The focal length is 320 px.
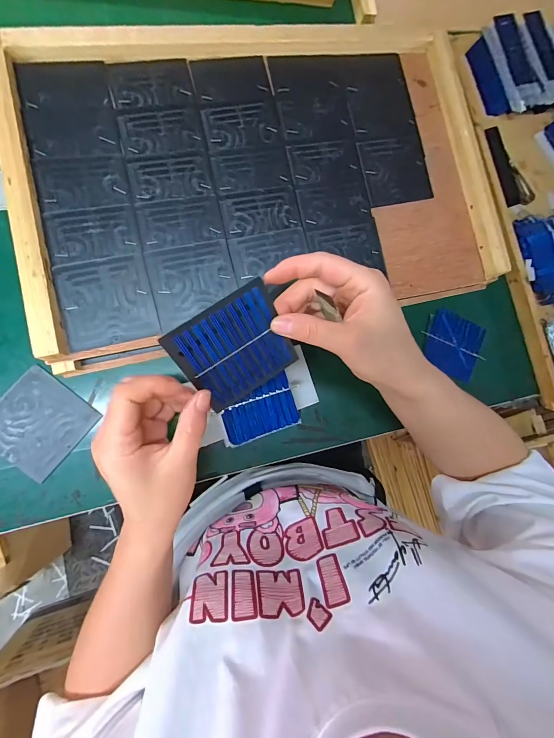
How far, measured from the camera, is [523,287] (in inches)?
15.17

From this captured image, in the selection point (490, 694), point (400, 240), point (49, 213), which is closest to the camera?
point (490, 694)

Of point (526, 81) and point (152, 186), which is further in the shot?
point (526, 81)

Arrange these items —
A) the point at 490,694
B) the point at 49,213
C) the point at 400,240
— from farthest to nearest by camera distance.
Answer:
the point at 400,240 > the point at 49,213 > the point at 490,694

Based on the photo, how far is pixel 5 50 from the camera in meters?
0.28

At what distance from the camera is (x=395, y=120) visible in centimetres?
35.3

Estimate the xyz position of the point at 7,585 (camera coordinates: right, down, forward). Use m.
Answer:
(-0.584, 0.465, 0.718)

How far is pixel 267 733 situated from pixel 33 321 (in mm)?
327

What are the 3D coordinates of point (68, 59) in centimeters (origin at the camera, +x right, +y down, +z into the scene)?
(-20.1, -29.9, 29.6)

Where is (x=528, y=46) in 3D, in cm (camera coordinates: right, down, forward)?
(31.7, -41.0, 39.6)

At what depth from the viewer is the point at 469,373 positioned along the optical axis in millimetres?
384

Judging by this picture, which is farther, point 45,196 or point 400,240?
point 400,240

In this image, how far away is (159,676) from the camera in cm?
22.3

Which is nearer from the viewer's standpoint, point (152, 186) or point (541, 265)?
point (152, 186)

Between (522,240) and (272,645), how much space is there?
47.8cm

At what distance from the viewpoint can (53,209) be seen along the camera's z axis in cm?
28.8

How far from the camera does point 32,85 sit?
0.952ft

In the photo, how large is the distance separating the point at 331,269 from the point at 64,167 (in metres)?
0.27

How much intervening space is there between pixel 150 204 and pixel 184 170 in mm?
48

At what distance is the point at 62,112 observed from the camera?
29.4 centimetres

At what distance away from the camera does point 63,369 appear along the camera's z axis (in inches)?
11.48

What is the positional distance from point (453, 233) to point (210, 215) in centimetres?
27.2

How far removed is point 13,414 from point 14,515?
0.300 feet
